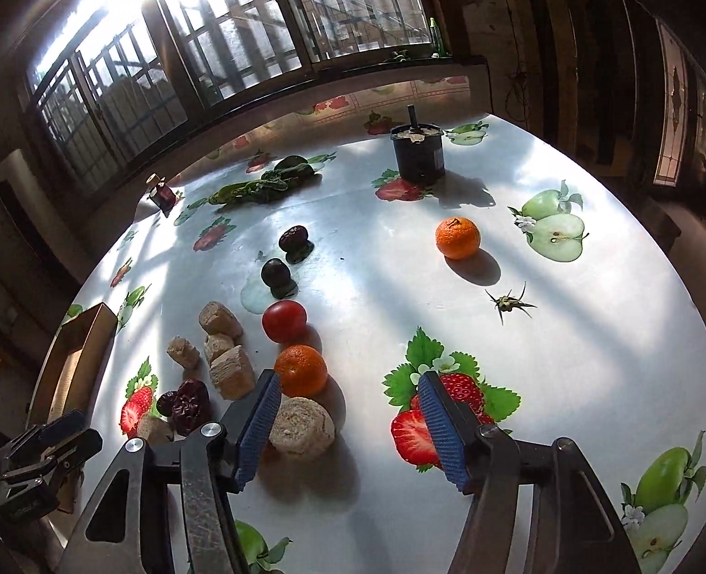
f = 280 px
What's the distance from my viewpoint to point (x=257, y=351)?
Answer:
About 199 mm
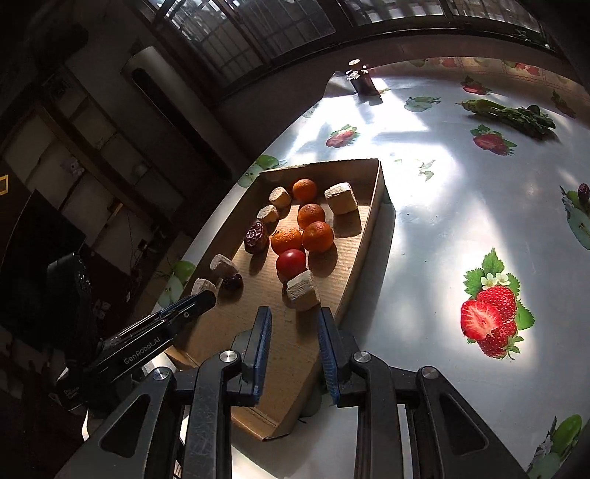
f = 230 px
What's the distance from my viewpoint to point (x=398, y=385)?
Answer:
About 61 mm
